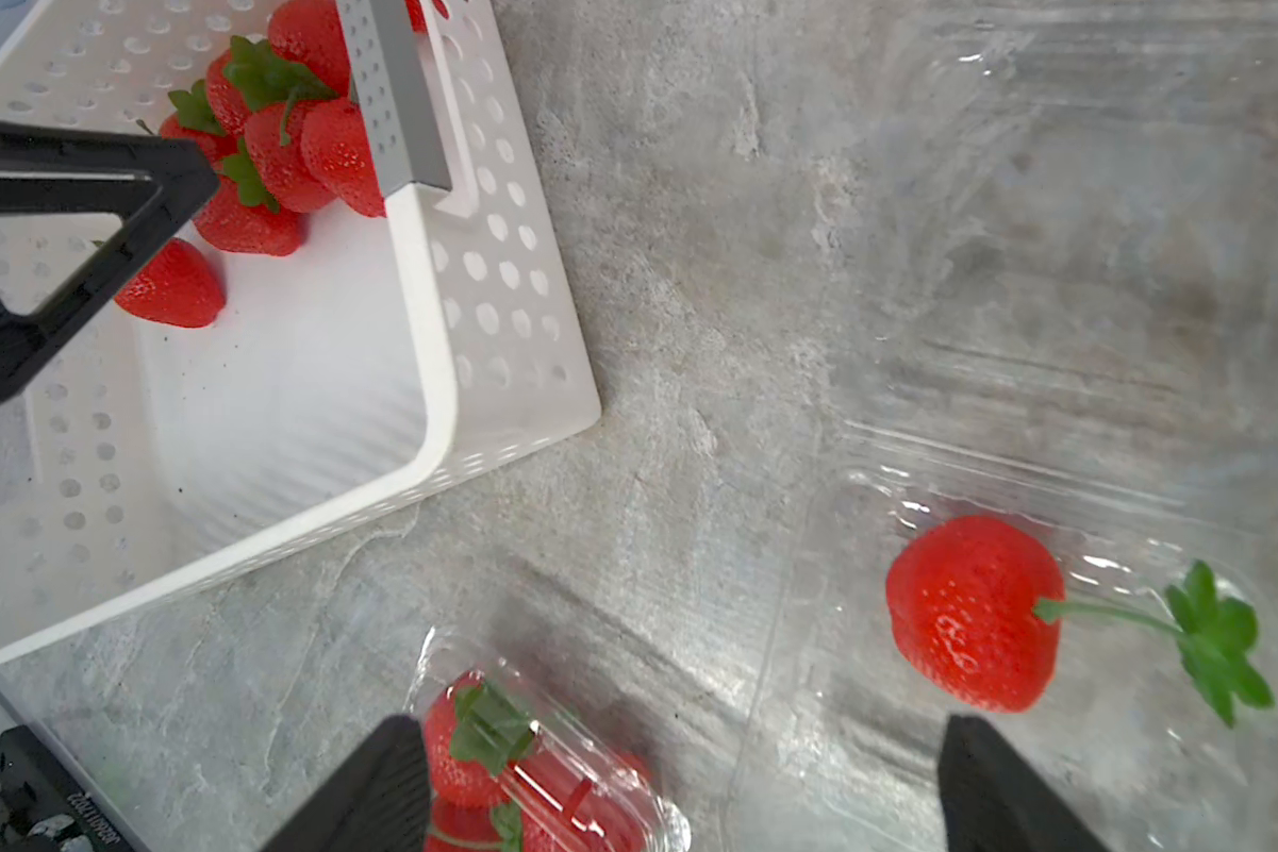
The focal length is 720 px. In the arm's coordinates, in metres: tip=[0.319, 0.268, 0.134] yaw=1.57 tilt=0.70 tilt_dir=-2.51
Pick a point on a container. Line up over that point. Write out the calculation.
Container: at (581, 805)
Spot straight below the gripper: (888, 572)
Error right in the picture ≈ -0.079 m
Error up in the picture ≈ -0.061 m
Picture right, in the arm's axes = (cos(yaw), sin(yaw)) = (cos(1.57), sin(1.57)) = (0.001, 1.000)
Picture up, in the arm's axes = (-sin(yaw), cos(yaw)) = (-1.000, 0.001)
Move = error right × picture right + error up × picture up = -0.079 × (0.001, 1.000) + (-0.061) × (-1.000, 0.001) = (0.061, -0.079) m
New position = tip + move = (0.319, 0.268) + (0.061, -0.079) = (0.380, 0.189) m
Distance to move = √(0.061² + (-0.079)²) = 0.100 m
Lined up before the move (within 0.02 m)? 0.100 ≥ 0.02, so no
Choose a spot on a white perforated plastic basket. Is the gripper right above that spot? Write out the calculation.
White perforated plastic basket: at (389, 366)
Spot straight below the gripper: (888, 572)
Error right in the picture ≈ -0.199 m
Error up in the picture ≈ 0.059 m
Picture right, in the arm's axes = (cos(yaw), sin(yaw)) = (cos(1.57), sin(1.57)) = (0.001, 1.000)
Picture up, in the arm's axes = (-sin(yaw), cos(yaw)) = (-1.000, 0.001)
Move = error right × picture right + error up × picture up = -0.199 × (0.001, 1.000) + 0.059 × (-1.000, 0.001) = (-0.059, -0.199) m
New position = tip + move = (0.319, 0.268) + (-0.059, -0.199) = (0.260, 0.069) m
Distance to move = √((-0.059)² + (-0.199)²) = 0.208 m
Lined up (within 0.02 m)? 0.208 ≥ 0.02, so no
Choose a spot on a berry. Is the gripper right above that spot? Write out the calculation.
Berry: at (177, 290)
Spot straight below the gripper: (888, 572)
Error right in the picture ≈ -0.309 m
Error up in the picture ≈ 0.092 m
Picture right, in the arm's axes = (cos(yaw), sin(yaw)) = (cos(1.57), sin(1.57)) = (0.001, 1.000)
Picture up, in the arm's axes = (-sin(yaw), cos(yaw)) = (-1.000, 0.001)
Move = error right × picture right + error up × picture up = -0.309 × (0.001, 1.000) + 0.092 × (-1.000, 0.001) = (-0.092, -0.309) m
New position = tip + move = (0.319, 0.268) + (-0.092, -0.309) = (0.227, -0.041) m
Distance to move = √((-0.092)² + (-0.309)²) = 0.322 m
Lined up (within 0.02 m)? 0.322 ≥ 0.02, so no
